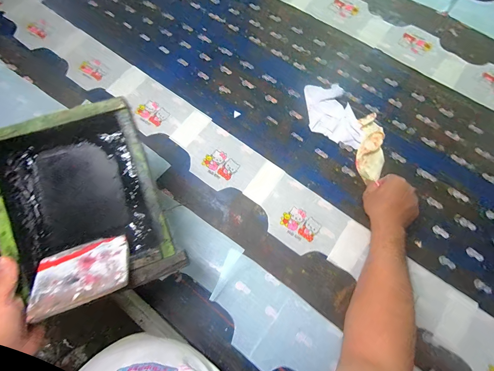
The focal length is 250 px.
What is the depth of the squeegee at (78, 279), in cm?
36.6
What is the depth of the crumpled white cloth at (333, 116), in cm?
63.1
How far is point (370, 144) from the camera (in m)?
0.591
